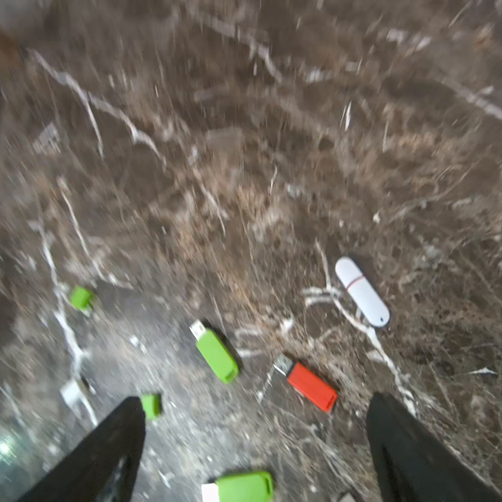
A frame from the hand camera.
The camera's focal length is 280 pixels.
> Would you say the red drive located at (x=305, y=380) is left or right of the gripper? Reply in plain English.
right
> How far forward along the gripper's pointing direction does the red drive located at (x=305, y=380) sit relative to the gripper's fingertips? Reply in plain English.
9.7 centimeters more.
